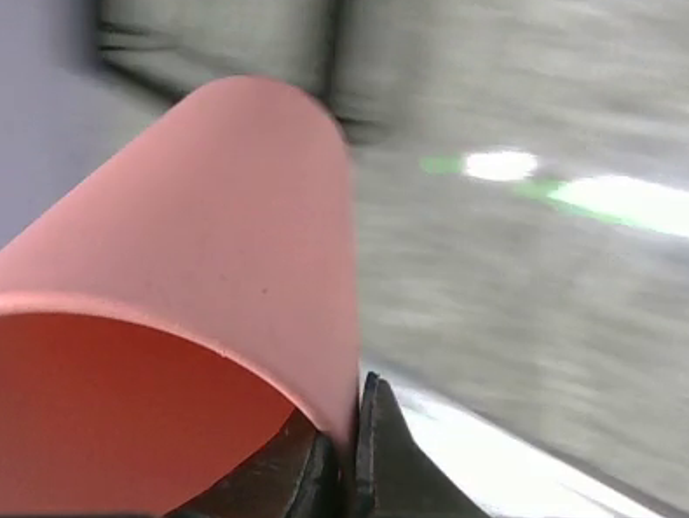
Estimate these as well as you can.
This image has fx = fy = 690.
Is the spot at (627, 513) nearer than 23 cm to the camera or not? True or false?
false
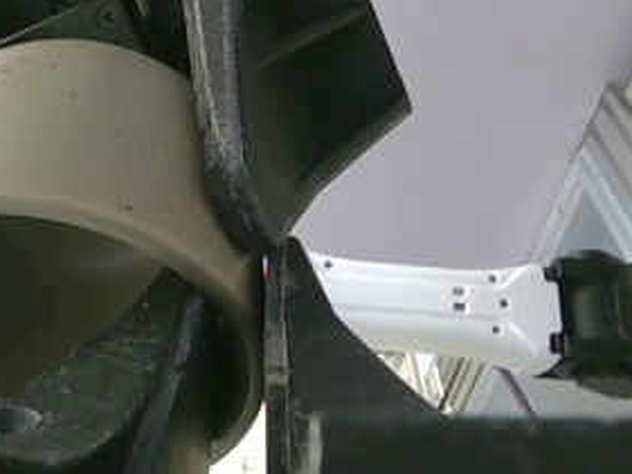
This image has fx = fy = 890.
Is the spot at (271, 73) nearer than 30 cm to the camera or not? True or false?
true
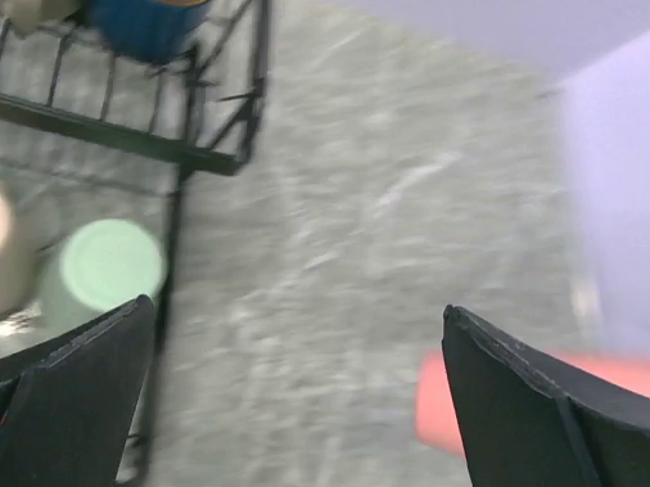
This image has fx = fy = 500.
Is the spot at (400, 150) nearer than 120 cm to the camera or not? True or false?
true
